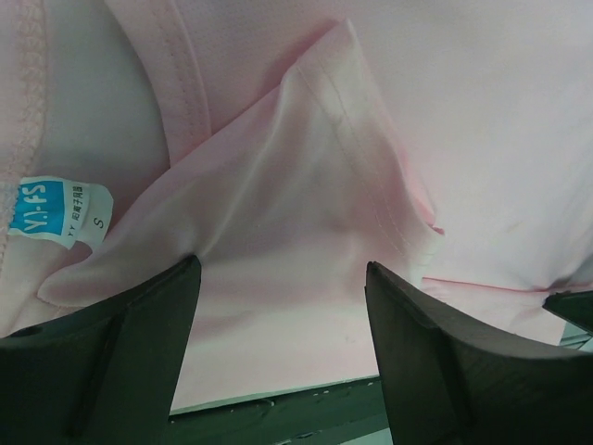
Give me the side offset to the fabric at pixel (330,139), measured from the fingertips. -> Right 1.9 cm
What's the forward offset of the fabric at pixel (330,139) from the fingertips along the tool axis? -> ~3.5 cm
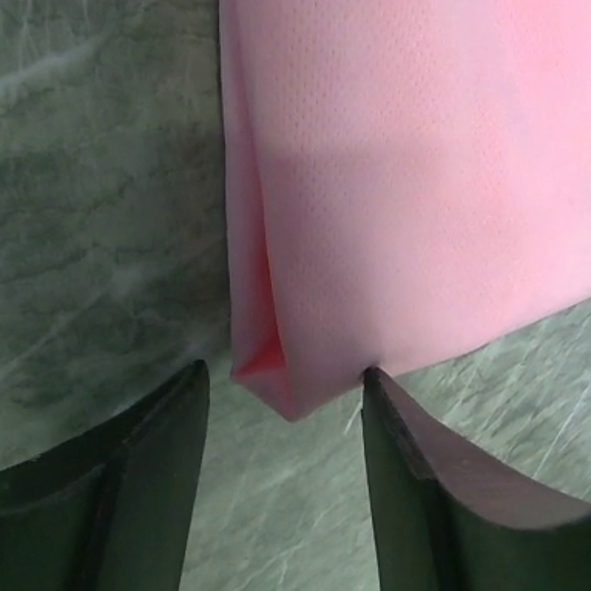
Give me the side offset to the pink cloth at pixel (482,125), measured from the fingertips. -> Right 4.6 cm
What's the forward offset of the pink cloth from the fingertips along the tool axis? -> ~3.9 cm
